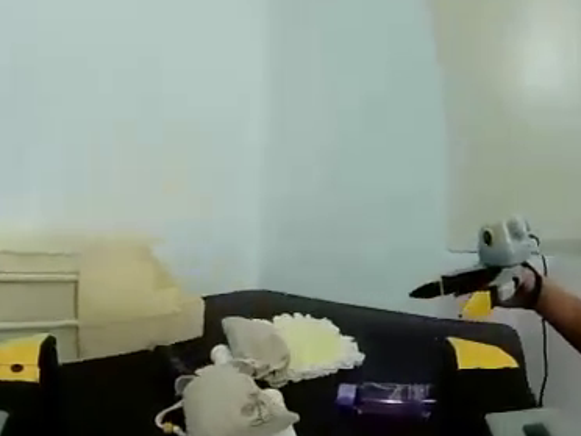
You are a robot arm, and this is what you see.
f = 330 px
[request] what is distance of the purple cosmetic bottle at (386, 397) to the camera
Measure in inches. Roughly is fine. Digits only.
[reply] 12
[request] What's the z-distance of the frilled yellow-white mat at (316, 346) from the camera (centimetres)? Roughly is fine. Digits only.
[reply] 46
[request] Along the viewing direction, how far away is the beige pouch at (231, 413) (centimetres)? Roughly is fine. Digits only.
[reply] 23
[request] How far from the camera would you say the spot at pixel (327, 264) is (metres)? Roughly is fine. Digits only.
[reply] 0.84
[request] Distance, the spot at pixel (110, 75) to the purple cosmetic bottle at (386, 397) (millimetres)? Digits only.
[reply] 702
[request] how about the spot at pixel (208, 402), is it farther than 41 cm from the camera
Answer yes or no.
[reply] No
